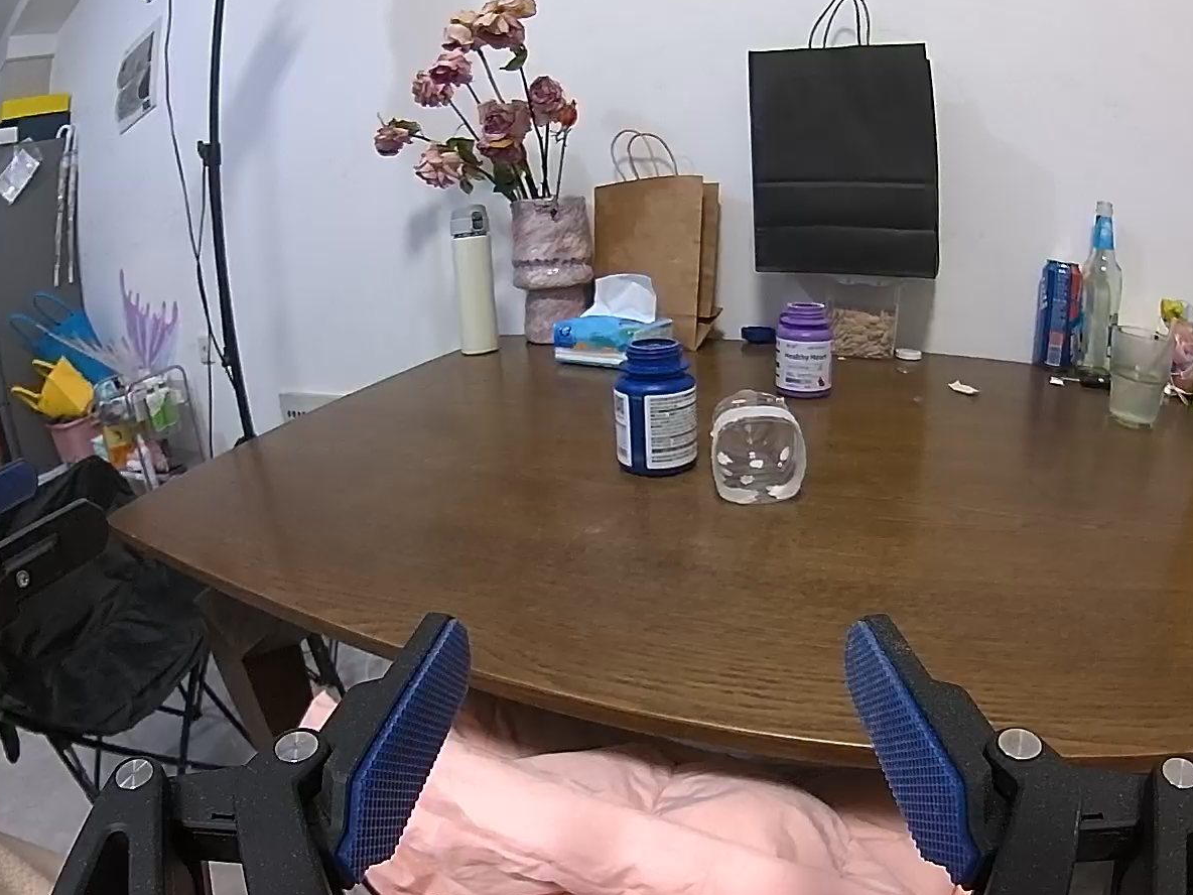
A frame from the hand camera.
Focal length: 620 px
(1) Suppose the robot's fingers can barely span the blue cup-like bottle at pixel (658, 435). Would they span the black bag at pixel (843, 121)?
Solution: no
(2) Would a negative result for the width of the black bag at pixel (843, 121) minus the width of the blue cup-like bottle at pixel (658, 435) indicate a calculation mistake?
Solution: yes
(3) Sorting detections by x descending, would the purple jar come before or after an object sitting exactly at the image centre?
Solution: before
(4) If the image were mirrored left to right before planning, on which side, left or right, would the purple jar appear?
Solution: left
